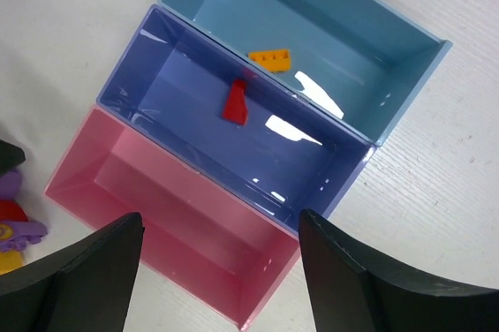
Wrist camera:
- The pink tray at x=207, y=241, relative to the gripper: left side or right side? Reply in plain English.
- Left, as far as I can tell.
- How far ahead of the fingertips is the pink tray at x=207, y=241, measured along the gripper's pointing direction? Reply in plain English.
- 0.066 m ahead.
- Which direction, left or right, aligns the end effector with the light blue tray at x=363, y=59? Reply in plain English.
- Right, no doubt.
